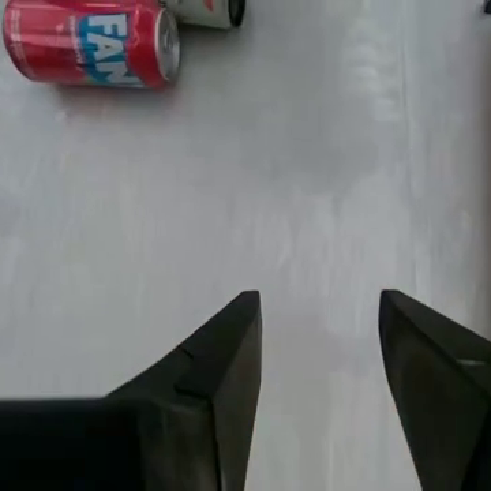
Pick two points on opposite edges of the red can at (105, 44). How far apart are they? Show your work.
True size ≈ 12.7 cm
Edge pixels: (6, 44), (179, 44)
Apparent size = 179 - 6 = 173 px
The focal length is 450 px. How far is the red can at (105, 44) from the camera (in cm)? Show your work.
Distance from the camera = focal length × true size / apparent size = 450 × 12.7 / 173 = 33.0 cm
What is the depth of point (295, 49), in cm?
39.3
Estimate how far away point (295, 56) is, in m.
0.392
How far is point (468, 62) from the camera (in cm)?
37.8
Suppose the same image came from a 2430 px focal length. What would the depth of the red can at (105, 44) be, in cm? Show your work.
Distance from the camera = focal length × true size / apparent size = 2430 × 12.7 / 173 = 178.4 cm
